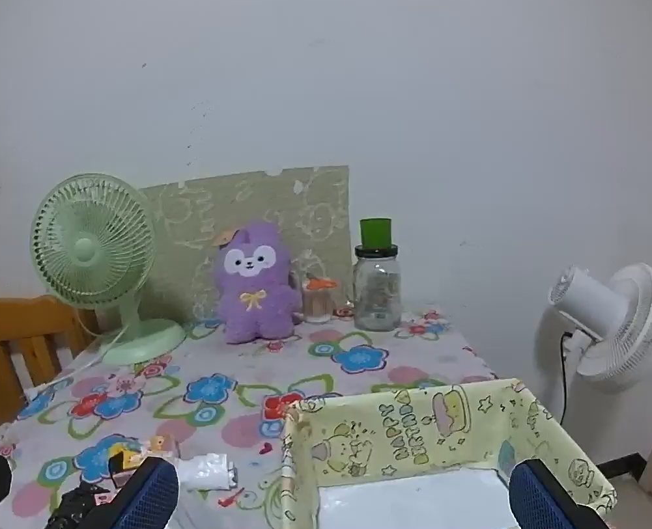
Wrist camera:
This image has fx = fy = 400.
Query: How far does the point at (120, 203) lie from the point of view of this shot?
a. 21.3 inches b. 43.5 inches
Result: a.
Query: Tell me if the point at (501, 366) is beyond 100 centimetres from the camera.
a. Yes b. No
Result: b.
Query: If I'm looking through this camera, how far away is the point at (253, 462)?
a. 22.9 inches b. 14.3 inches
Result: b.
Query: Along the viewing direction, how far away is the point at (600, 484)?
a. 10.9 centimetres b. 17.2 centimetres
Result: b.
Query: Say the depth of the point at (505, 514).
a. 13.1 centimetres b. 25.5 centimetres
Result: b.
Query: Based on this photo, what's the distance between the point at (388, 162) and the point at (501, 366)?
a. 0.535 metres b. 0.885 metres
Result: a.
